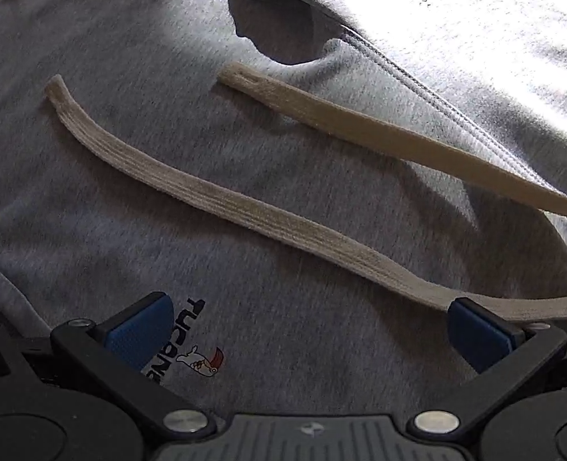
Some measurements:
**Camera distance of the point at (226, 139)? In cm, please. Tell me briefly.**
Approximately 19.7 cm.

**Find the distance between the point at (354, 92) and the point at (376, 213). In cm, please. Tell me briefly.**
Close to 5.8 cm.

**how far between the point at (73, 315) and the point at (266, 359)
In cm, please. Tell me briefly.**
About 9.4 cm.

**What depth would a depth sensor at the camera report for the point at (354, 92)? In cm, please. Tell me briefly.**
Around 18.9 cm.

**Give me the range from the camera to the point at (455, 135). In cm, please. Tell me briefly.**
18.1 cm, roughly.

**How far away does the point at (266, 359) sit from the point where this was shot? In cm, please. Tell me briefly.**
That's 17.0 cm.

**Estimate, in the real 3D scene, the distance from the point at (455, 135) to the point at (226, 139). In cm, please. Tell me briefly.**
Around 10.7 cm, point to point.

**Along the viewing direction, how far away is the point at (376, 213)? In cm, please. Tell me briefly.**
It's roughly 17.8 cm from the lens.

